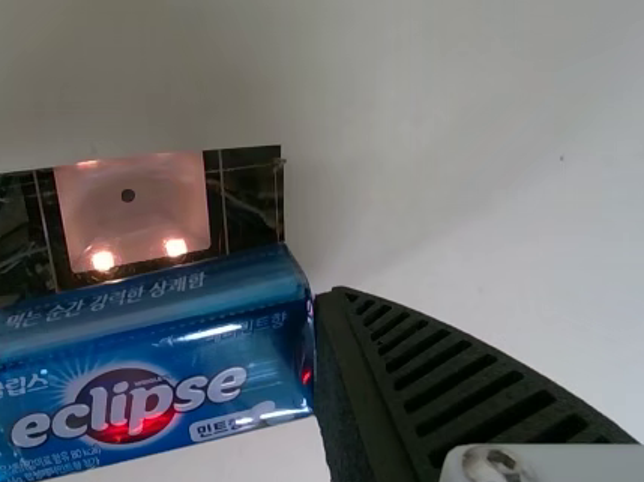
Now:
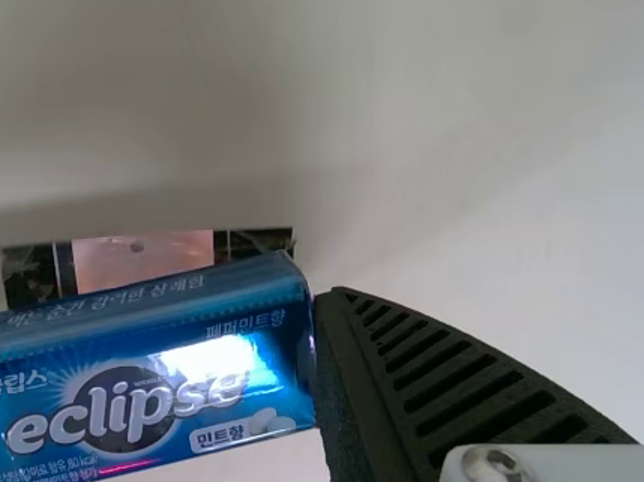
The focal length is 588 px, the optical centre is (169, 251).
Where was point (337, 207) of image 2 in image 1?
[332, 120]
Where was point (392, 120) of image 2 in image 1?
[389, 19]
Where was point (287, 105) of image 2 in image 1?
[272, 5]
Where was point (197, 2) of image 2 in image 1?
out of view
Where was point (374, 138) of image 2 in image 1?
[370, 40]
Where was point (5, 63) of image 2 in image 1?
out of view
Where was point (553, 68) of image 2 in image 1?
out of view
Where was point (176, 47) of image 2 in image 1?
out of view
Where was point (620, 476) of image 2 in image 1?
on the gripper
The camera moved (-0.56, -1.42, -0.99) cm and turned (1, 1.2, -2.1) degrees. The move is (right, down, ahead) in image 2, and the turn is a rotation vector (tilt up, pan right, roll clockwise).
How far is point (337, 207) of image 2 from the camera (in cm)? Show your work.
Same point in image 1: (332, 120)
Lens distortion: small
Corrected for the turn = (332, 120) rotated by (-1, -1.2, 2.1) degrees = (323, 137)
Parallax in y = 137 − 207 = -70 px
Pixels from centre = 137 − 251 = -114 px
Depth = (focal length × move down − pixels from centre × move ahead) / parallax = (588 × (-1.42) − (-114) × (-0.99)) / (-70) = (-834.96 − 112.86) / (-70) = -947.82 / (-70) = 13.5 cm
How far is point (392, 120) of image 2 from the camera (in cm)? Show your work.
Same point in image 1: (389, 19)
Lens distortion: small
Corrected for the turn = (389, 19) rotated by (-1, -1.2, 2.1) degrees = (382, 40)
Parallax in y = 40 − 120 = -80 px
Pixels from centre = 40 − 251 = -211 px
Depth = (focal length × move down − pixels from centre × move ahead) / parallax = (588 × (-1.42) − (-211) × (-0.99)) / (-80) = (-834.96 − 208.89) / (-80) = -1043.85 / (-80) = 13.0 cm
